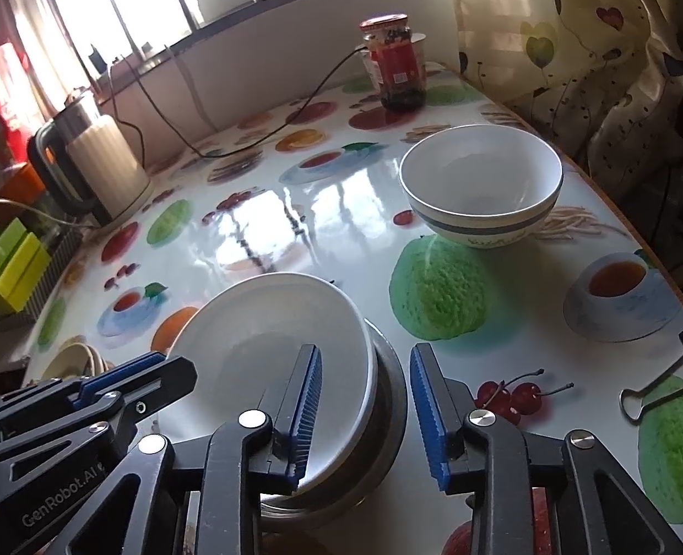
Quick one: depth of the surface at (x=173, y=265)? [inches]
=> 13.7
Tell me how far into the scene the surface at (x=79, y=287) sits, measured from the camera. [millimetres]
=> 415
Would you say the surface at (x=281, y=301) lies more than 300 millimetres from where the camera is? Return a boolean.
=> false
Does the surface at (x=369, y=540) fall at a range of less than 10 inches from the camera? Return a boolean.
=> true
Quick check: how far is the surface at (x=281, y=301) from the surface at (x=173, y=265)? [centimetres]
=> 23.9
